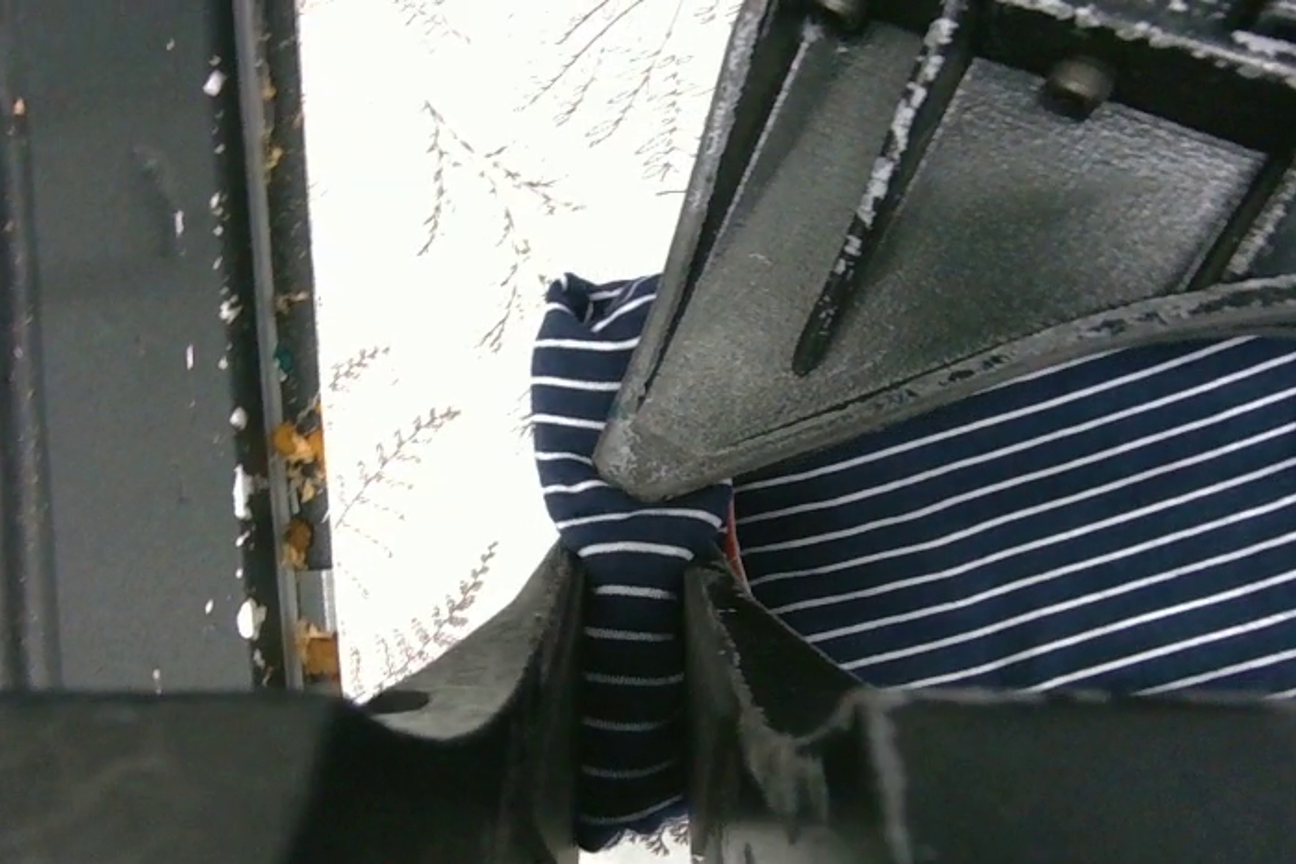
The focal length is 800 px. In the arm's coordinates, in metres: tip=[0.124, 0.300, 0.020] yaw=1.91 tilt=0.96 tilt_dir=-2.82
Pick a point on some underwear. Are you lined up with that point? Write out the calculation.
Underwear: at (636, 629)
Spot straight below the gripper: (635, 552)
Offset right in the picture ≈ 0.000 m
Offset up in the picture ≈ -0.011 m
Picture right, in the arm's axes = (cos(yaw), sin(yaw)) = (cos(1.91), sin(1.91)) = (-0.333, 0.943)
Picture up, in the arm's axes = (-sin(yaw), cos(yaw)) = (-0.943, -0.333)
Move = offset right · picture right + offset up · picture up = 0.000 · (-0.333, 0.943) + (-0.011) · (-0.943, -0.333) = (0.010, 0.004) m
New position = tip + move = (0.124, 0.300) + (0.010, 0.004) = (0.134, 0.304) m
Distance to move = √(0.010² + 0.004²) = 0.011 m
Lined up (within 0.02 m)? 0.011 < 0.02, so yes
